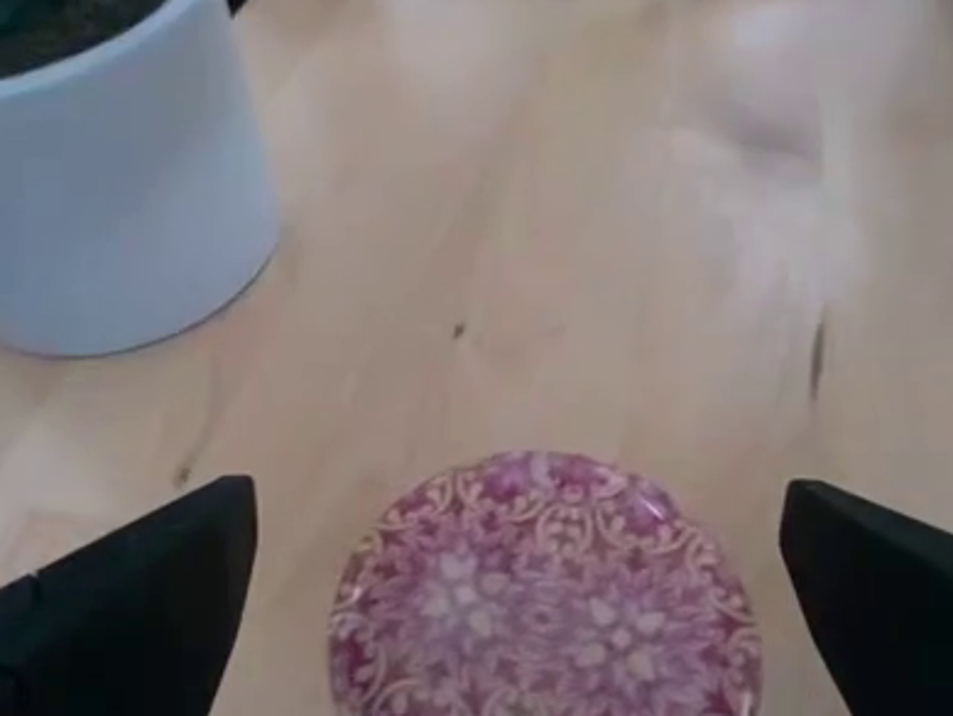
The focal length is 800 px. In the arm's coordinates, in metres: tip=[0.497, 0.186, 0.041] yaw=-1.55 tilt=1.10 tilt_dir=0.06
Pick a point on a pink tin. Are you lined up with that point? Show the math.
Pink tin: at (545, 636)
Spot straight below the gripper: (532, 562)
Gap right in the picture ≈ 0.001 m
Gap up in the picture ≈ -0.011 m
Picture right, in the arm's axes = (cos(yaw), sin(yaw)) = (cos(-1.55), sin(-1.55)) = (0.021, -1.000)
Picture up, in the arm's axes = (-sin(yaw), cos(yaw)) = (1.000, 0.021)
Move = gap right × picture right + gap up × picture up = 0.001 × (0.021, -1.000) + (-0.011) × (1.000, 0.021) = (-0.011, -0.001) m
Goal = tip + move = (0.497, 0.186) + (-0.011, -0.001) = (0.486, 0.185) m
Length of the move = √((-0.011)² + (-0.001)²) = 0.011 m
Lined up (within 0.02 m)? 0.011 < 0.02, so yes
